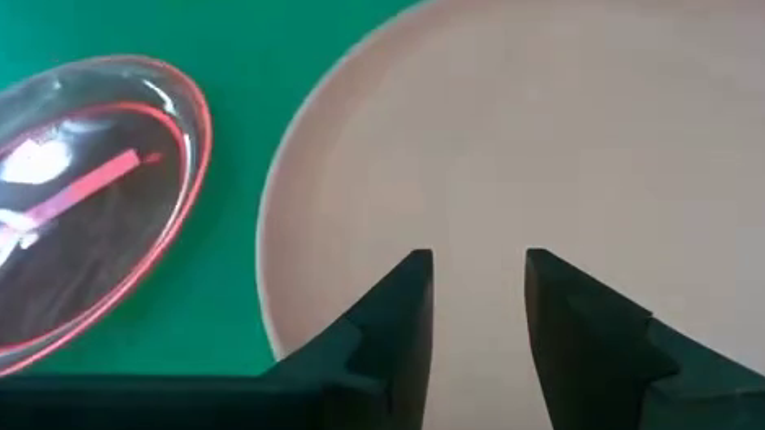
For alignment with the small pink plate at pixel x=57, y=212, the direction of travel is left.
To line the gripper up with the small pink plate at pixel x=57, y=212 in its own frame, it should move 160 mm left and 29 mm down.
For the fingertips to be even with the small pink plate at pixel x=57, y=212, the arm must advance 96 mm.
